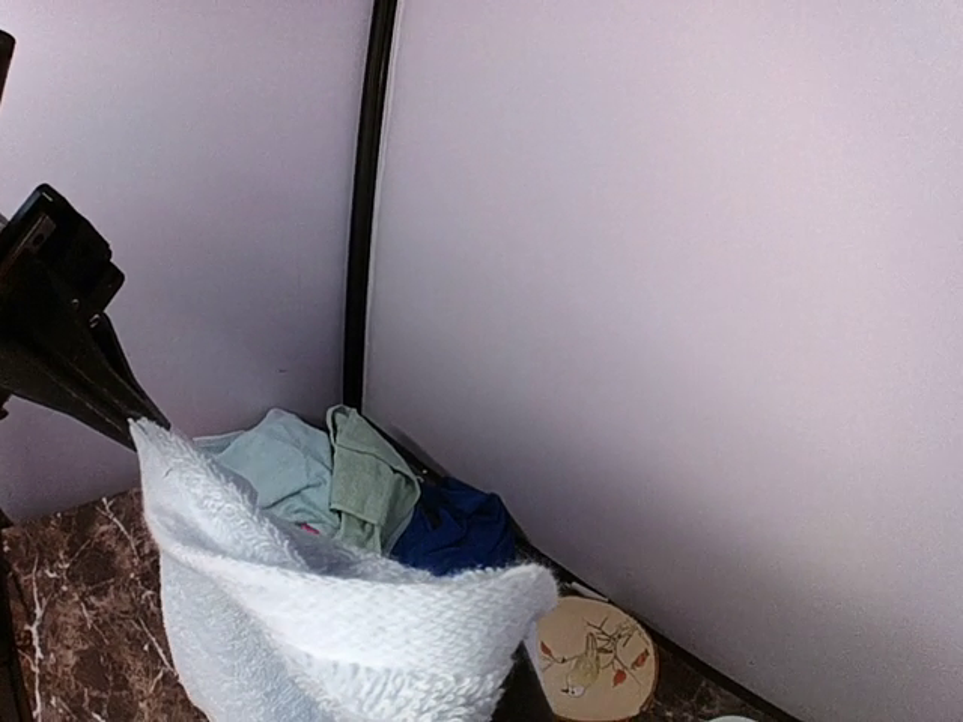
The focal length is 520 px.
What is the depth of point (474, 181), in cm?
71.3
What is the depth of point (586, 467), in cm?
67.6
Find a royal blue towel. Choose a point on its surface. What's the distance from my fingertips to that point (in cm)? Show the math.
Where the fingertips would meet: at (469, 623), depth ≈ 9.4 cm
Royal blue towel: at (459, 530), depth ≈ 72.1 cm
Ahead = object depth - fingertip depth = 72.1 - 9.4 = 62.7 cm
Right of the fingertips ≈ -1.2 cm
Down from the fingertips ≈ 19.2 cm
Total distance = √(ahead² + right² + down²) = √(62.7² + (-1.2)² + 19.2²) = 65.6 cm
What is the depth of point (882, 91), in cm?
32.6
